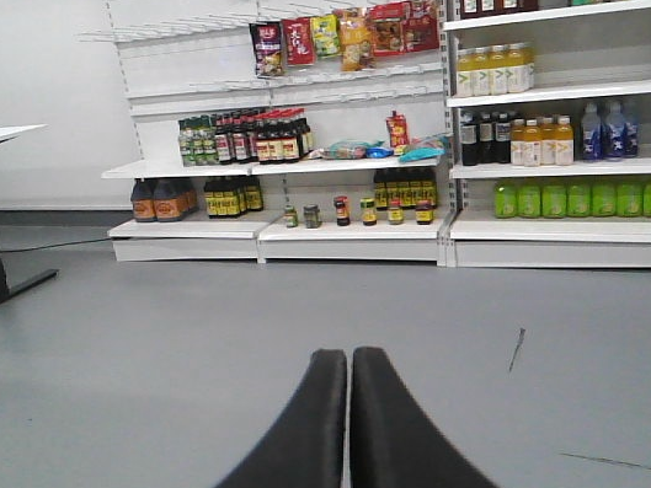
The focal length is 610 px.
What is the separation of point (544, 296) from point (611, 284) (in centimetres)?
26.1

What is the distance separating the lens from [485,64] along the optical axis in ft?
7.62

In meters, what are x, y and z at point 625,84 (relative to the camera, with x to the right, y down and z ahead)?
(1.109, -0.592, 2.231)

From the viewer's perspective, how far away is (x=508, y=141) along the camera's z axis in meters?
2.46

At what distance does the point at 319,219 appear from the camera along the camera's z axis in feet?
9.31

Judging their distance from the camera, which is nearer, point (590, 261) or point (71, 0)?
point (590, 261)

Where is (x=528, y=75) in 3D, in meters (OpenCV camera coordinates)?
(0.783, -0.652, 2.336)

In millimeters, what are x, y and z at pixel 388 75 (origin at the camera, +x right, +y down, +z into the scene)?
(286, -772, 2780)

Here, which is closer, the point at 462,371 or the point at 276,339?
the point at 462,371

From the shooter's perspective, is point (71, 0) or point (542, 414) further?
point (71, 0)

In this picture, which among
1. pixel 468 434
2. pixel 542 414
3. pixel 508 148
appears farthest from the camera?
pixel 508 148

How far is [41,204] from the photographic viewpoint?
13.289 feet

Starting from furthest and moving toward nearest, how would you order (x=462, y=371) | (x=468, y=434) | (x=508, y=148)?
(x=508, y=148), (x=462, y=371), (x=468, y=434)

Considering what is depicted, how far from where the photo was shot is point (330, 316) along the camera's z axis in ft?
6.96

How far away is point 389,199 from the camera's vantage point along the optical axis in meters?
2.83

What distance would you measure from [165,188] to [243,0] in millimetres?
1018

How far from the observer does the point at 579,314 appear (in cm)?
205.4

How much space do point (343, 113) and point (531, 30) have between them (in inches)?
36.07

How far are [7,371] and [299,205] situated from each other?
1.53 m

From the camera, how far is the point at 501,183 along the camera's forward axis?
2.59 meters

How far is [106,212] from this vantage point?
385.6 cm

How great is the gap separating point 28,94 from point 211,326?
2.37m

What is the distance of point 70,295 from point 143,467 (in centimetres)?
158.7
